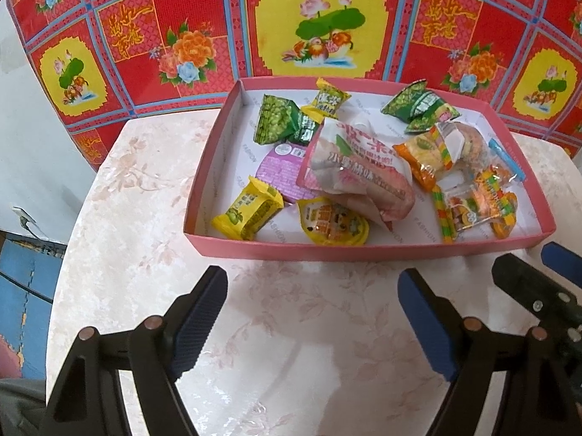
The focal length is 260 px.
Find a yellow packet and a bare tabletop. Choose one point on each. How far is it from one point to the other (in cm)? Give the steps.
Yellow packet: at (248, 214), depth: about 15.7 cm
Bare tabletop: at (304, 334), depth: about 13.5 cm
Gap across the image: about 7.7 cm
Depth gap = 15.7 - 13.5 = 2.2 cm
Distance = sqrt(gap across the image^2 + depth gap^2) = sqrt(7.7^2 + 2.2^2) = 8.0 cm
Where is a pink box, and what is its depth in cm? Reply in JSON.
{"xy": [363, 249], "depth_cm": 13.7}
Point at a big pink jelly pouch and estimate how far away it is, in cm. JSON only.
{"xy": [354, 174], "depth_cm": 14.1}
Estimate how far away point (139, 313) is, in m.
0.131
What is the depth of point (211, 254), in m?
0.154
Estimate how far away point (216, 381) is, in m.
0.114
